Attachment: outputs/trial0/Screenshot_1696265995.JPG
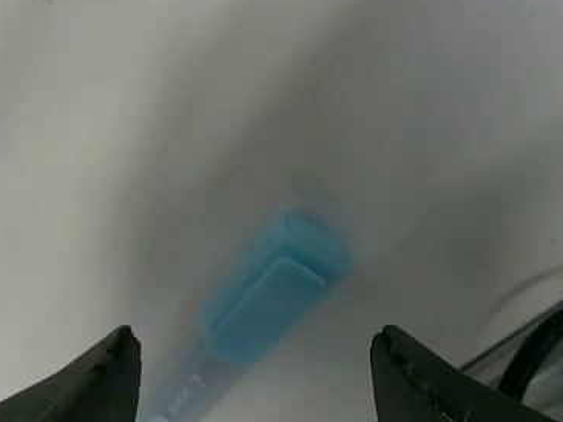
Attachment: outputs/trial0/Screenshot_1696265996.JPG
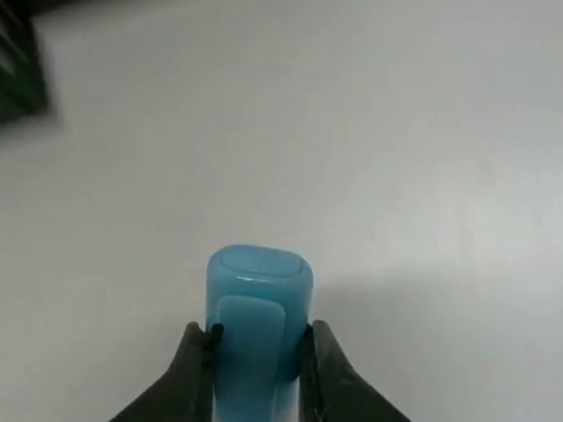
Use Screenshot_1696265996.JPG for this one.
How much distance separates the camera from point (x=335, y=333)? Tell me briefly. I'd estimate 0.289 meters.
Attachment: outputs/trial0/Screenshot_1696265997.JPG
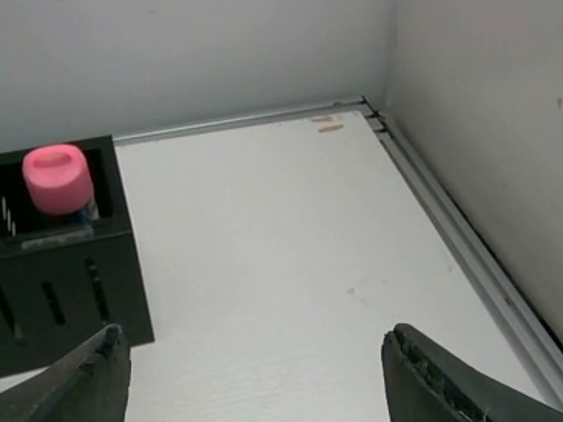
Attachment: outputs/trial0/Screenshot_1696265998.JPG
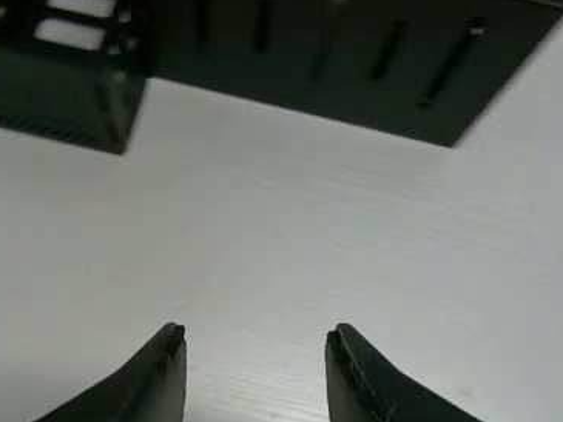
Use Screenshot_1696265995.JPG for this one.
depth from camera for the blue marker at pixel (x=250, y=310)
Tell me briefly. I'd say 0.155 meters.
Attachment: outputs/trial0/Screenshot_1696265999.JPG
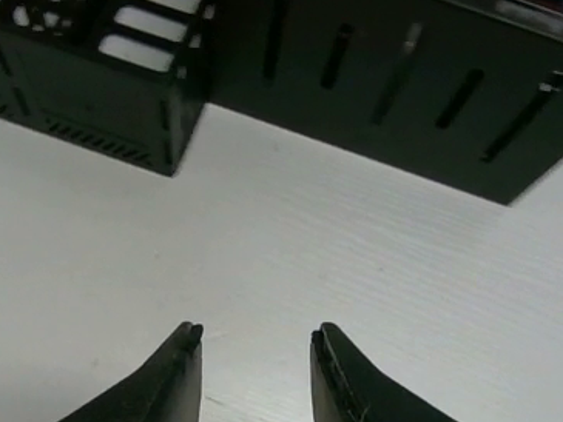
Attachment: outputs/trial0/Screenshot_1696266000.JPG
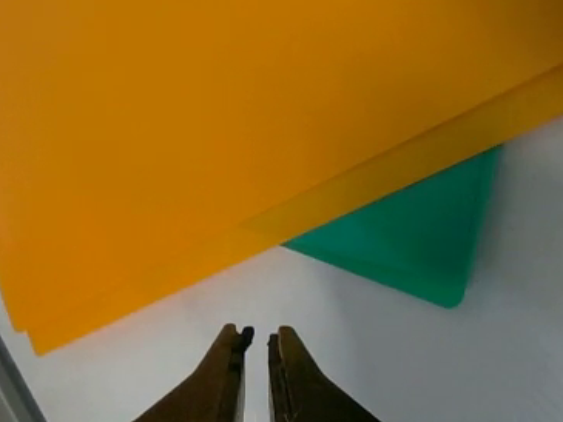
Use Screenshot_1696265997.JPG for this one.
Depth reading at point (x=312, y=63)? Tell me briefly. I'd say 0.724 meters.
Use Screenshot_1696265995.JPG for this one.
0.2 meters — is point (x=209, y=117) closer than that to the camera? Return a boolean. true
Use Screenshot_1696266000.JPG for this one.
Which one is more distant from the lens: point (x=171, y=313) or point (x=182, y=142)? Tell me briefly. Point (x=171, y=313) is the farther one.
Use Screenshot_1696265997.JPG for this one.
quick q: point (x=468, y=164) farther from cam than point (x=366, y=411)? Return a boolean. true
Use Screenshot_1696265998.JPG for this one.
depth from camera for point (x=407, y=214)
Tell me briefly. It's roughly 0.352 meters from the lens.
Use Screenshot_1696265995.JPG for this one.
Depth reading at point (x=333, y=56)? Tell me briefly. Somewhere near 0.133 meters.
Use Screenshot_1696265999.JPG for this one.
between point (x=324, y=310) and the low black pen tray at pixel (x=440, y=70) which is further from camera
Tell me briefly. That's point (x=324, y=310).
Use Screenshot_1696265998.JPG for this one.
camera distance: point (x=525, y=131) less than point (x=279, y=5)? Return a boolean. false
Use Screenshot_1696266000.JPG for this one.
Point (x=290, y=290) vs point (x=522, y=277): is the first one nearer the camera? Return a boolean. false
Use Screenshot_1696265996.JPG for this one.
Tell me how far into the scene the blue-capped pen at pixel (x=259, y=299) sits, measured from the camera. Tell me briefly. Depth: 0.128 meters.
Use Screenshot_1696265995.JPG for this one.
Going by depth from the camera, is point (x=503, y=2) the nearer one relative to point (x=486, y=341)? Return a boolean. true
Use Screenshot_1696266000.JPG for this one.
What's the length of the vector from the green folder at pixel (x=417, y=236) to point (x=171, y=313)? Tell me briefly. Roughly 0.124 meters in a straight line.
